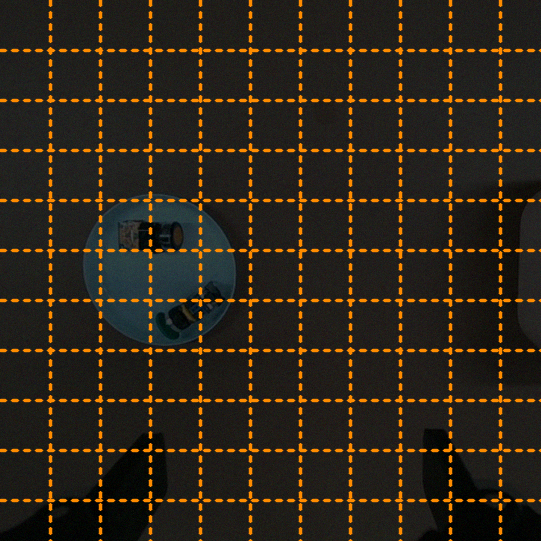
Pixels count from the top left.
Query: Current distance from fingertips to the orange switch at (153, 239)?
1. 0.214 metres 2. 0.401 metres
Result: 2.
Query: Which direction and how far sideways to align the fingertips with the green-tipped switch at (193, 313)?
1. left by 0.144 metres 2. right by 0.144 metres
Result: 1.
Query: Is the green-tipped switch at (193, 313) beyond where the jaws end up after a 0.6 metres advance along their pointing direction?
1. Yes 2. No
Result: 2.
